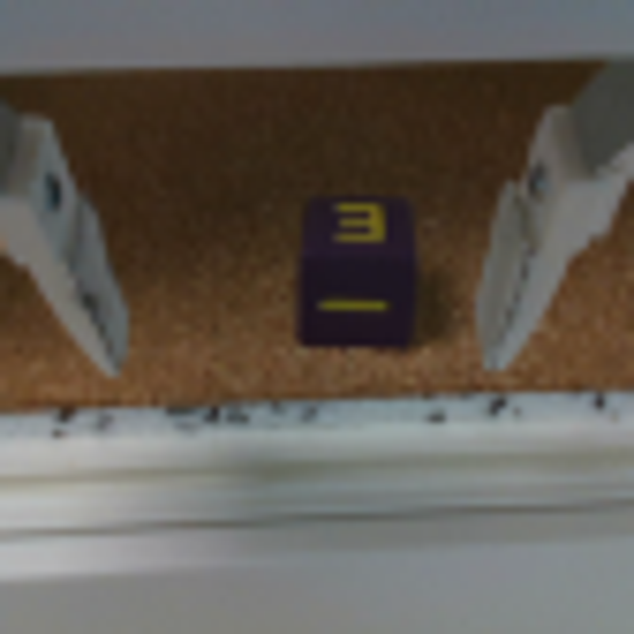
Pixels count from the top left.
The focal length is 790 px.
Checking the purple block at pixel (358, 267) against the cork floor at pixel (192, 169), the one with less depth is the purple block.
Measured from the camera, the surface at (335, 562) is 7.9 in away.
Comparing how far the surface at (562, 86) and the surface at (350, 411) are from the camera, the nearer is the surface at (350, 411).
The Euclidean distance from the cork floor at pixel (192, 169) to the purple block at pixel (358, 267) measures 5.5 in.
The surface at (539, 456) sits 8.8 in from the camera.
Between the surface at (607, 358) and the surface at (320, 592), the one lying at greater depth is the surface at (607, 358).
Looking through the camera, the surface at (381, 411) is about 8.9 in away.
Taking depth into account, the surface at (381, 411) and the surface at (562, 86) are 10.8 in apart.
